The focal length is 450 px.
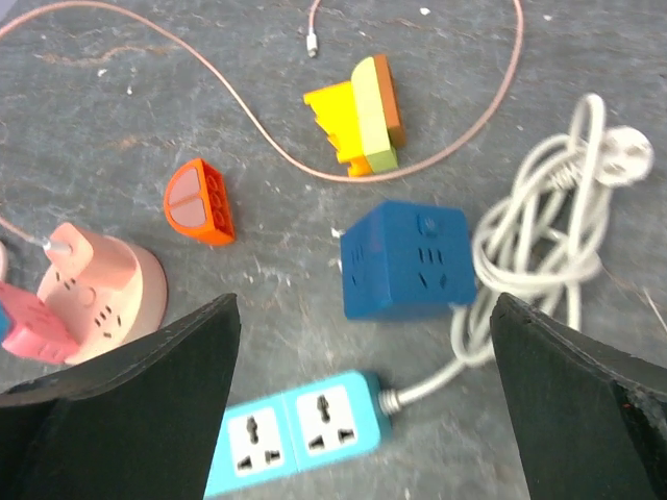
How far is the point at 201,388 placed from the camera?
0.387 ft

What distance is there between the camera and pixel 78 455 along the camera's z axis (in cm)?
7.0

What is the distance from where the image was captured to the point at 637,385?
70 millimetres

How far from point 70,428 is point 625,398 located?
8.5 cm

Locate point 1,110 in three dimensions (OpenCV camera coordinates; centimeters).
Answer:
(-34.8, -14.7, 50.2)

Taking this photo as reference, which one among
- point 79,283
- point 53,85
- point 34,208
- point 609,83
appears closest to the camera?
point 609,83

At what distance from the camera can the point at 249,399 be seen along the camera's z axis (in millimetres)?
328

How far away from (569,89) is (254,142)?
0.821 feet

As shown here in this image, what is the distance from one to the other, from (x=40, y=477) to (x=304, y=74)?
374 millimetres

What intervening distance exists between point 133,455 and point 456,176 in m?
0.28

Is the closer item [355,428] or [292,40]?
[355,428]

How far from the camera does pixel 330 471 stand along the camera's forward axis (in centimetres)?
29.7

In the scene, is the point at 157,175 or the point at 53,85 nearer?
the point at 157,175

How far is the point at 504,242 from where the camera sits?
11.01 inches

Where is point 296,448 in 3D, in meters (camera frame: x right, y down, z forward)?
(-0.022, 0.122, 0.278)

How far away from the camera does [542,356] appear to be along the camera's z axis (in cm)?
10.1

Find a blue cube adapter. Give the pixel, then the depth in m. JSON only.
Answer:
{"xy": [408, 260], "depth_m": 0.246}

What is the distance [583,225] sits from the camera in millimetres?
266
